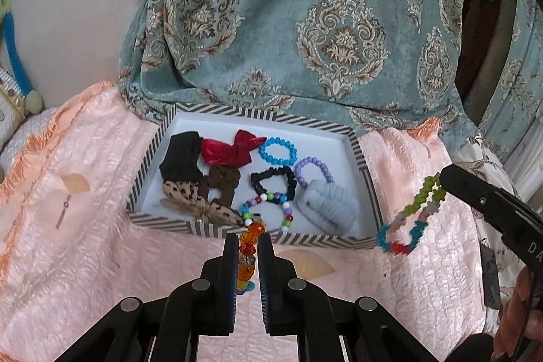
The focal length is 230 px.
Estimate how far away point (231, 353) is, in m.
0.189
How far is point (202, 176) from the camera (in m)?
0.294
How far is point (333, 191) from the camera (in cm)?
28.4
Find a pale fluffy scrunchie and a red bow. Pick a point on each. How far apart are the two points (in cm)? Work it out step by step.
Pale fluffy scrunchie: at (328, 205), depth ≈ 27.9 cm
Red bow: at (214, 151), depth ≈ 32.6 cm
Gap across the image ≈ 16.7 cm
Depth gap = 32.6 - 27.9 = 4.7 cm
Straight-line distance = √(gap across the image² + depth gap²) = √(16.7² + 4.7²) = 17.3 cm
